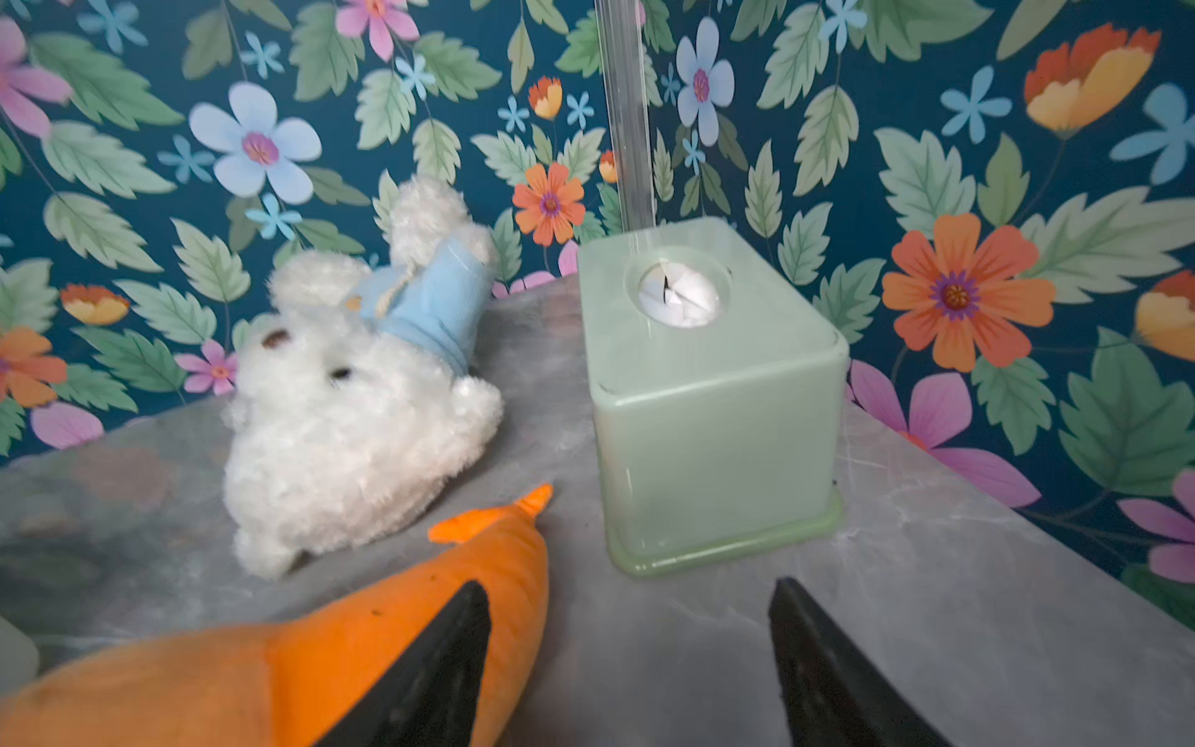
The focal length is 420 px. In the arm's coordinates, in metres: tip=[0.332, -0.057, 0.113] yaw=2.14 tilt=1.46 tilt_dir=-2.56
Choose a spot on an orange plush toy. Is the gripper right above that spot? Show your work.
Orange plush toy: pixel (180, 680)
Going straight down, the gripper lands: below the picture
Error right in the picture ≈ -0.118 m
Error up in the picture ≈ -0.003 m
Picture right, in the arm's axes = (cos(yaw), sin(yaw)) = (cos(2.14), sin(2.14)) = (-0.539, 0.842)
Picture up, in the arm's axes = (-sin(yaw), cos(yaw)) = (-0.842, -0.539)
Move = error right × picture right + error up × picture up = -0.118 × (-0.539, 0.842) + (-0.003) × (-0.842, -0.539) = (0.066, -0.098) m
Target = tip + move = (0.332, -0.057) + (0.066, -0.098) = (0.398, -0.155) m
Distance to move = √(0.066² + (-0.098)²) = 0.118 m
Lined up (within 0.02 m)? 0.118 ≥ 0.02, so no
